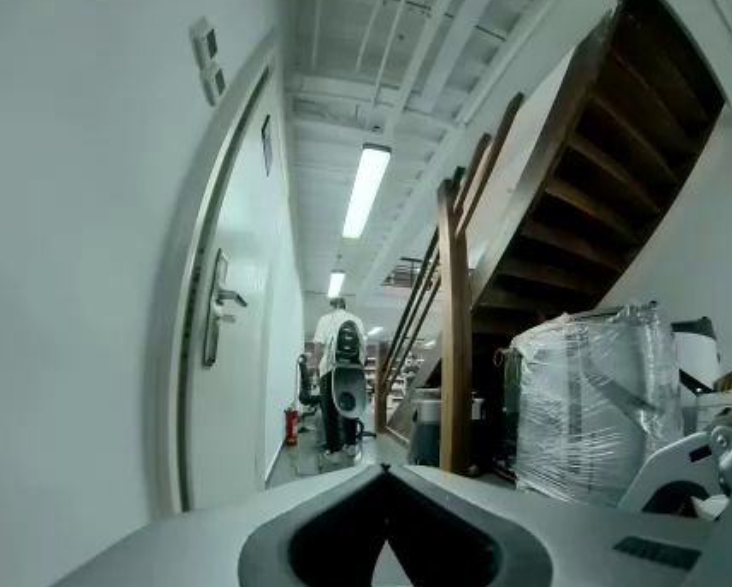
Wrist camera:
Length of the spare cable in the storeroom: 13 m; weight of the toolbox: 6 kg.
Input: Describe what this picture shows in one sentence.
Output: A wide-angle indoor view shows a person standing with their back to the camera in a passage between a white door and a wooden staircase, with a bulky plastic-wrapped object on the right.
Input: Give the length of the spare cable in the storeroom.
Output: 13 m
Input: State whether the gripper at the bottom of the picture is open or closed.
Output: It looks closed, with the tips together.
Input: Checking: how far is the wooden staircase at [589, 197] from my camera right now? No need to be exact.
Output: Somewhere near 1.7 metres.
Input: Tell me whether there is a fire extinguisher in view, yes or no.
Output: Yes, a red fire extinguisher stands on the floor by the left wall.
